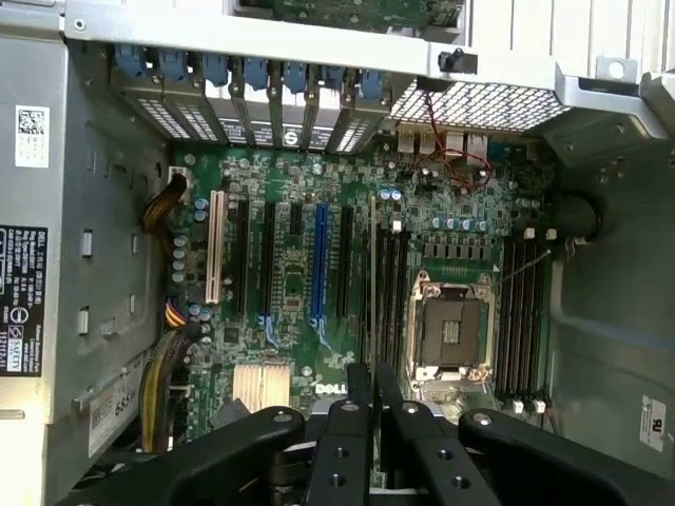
(1) How far away does point 155,172 sit from the point where this was shot?
A. 12.1 inches B. 6.1 inches
Solution: A
(2) how far away is point 26,88 from the camera in this shot
A. 4.9 inches B. 13.7 inches C. 9.8 inches D. 6.9 inches
Solution: D
(3) Along the viewing direction, how far away is point 435,479?
A. 1.9 inches B. 7.4 inches C. 3.0 inches D. 4.7 inches
Solution: C
(4) Which is the far one, point 137,162 or point 525,232?
A. point 137,162 B. point 525,232
Solution: B
(5) Let me know the depth of point 20,435.
A. 14.8 inches B. 31.0 inches C. 7.1 inches
Solution: C
